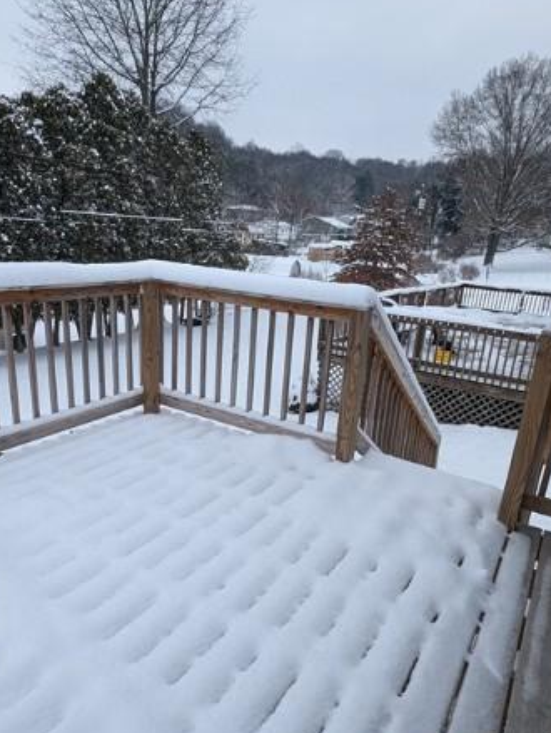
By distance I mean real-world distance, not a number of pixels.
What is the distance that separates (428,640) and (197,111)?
1397 centimetres

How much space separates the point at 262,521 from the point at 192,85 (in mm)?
13203

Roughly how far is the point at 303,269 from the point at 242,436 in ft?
54.4

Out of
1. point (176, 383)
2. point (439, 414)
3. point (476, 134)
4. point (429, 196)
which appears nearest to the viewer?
point (176, 383)

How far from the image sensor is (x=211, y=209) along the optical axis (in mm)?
14058

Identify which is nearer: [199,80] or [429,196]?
[199,80]

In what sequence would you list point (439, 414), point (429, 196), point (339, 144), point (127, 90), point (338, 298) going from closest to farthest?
point (338, 298) → point (439, 414) → point (127, 90) → point (429, 196) → point (339, 144)

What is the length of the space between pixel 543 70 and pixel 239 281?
25.5 meters

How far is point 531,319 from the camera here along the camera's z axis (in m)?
11.2

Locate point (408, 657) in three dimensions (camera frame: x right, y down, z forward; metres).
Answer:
(0.42, 0.94, 1.63)

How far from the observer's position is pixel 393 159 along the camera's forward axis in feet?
132

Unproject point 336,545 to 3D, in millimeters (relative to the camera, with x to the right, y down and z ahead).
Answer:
(252, 762, 2170)

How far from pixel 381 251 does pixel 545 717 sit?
14.6 metres

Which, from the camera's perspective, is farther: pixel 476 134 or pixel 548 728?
pixel 476 134

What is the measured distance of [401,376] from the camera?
11.2ft

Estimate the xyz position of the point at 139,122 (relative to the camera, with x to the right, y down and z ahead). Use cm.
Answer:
(-316, -552, 1230)

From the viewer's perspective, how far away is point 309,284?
2.85 metres

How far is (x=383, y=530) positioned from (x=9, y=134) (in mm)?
11440

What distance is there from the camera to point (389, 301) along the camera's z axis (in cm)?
965

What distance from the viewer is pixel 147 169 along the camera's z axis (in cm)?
1267

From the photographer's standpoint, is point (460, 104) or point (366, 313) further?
point (460, 104)

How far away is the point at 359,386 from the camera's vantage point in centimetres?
287

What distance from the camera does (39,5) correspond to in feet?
38.5
